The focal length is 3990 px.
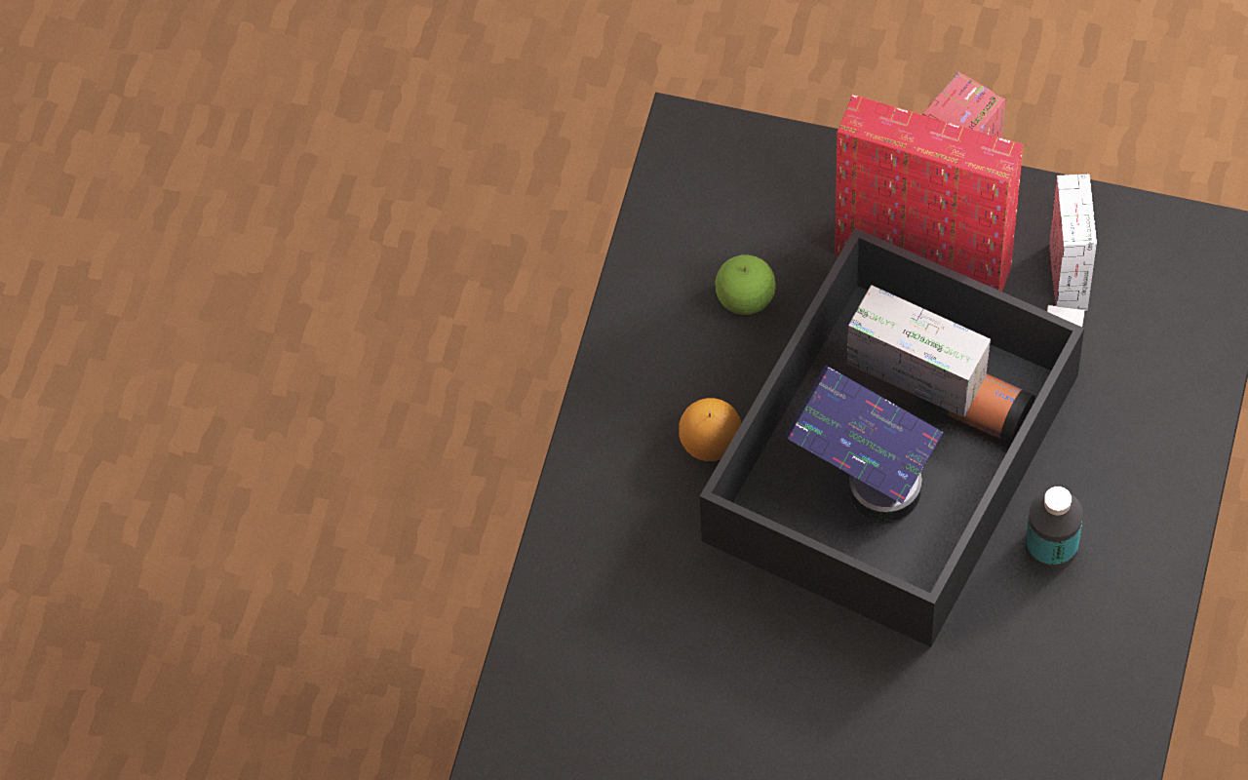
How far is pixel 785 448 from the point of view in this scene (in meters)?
4.746

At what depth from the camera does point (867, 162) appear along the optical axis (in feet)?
15.261

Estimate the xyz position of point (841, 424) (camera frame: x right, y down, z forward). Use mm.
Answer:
(252, 40, 4605)

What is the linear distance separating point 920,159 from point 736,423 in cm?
38.5

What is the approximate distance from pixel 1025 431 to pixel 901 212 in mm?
311

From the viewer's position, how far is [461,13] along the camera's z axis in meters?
5.987

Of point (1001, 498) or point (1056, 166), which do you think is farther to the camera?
point (1056, 166)

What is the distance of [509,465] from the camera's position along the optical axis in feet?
18.461

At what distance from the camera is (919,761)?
4.555m

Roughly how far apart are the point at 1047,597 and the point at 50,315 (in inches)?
69.70

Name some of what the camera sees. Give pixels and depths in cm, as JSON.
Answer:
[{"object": "bottle", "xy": [1054, 528], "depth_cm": 458.1}]

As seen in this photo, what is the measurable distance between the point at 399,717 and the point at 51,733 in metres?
0.478

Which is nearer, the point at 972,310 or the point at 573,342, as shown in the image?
the point at 972,310

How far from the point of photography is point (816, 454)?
4.607 m

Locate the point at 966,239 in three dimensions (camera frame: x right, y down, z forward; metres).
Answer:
(0.406, -0.178, 4.722)

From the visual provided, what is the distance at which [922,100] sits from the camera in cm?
588.4

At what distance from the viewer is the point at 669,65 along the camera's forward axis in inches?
233.43

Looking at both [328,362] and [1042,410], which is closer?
[1042,410]
